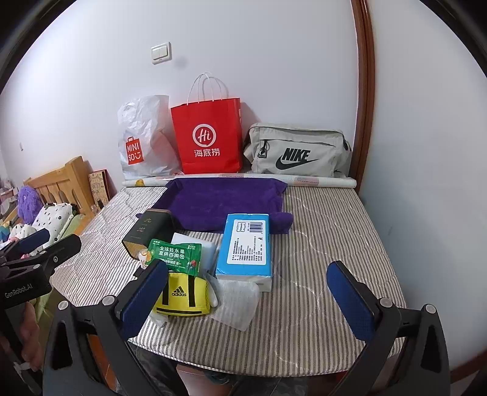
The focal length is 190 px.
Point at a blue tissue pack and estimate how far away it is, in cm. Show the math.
Pixel: (244, 256)
Edge pixels: (219, 251), (270, 253)
Size in pixels = sqrt((270 - 219)**2 + (253 - 251)**2) = 51 px
Physical size ~ 8.9 cm
Distance = focal length * physical size / size in pixels = 190 * 8.9 / 51 = 33.2 cm
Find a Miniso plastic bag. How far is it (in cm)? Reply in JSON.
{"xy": [148, 154], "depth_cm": 59.0}
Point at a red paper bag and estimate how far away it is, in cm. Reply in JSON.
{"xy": [207, 127], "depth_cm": 58.8}
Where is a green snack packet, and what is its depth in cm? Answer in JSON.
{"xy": [181, 257], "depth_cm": 30.8}
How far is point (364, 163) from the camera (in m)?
0.672
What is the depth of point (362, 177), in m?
0.708
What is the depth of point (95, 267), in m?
0.341
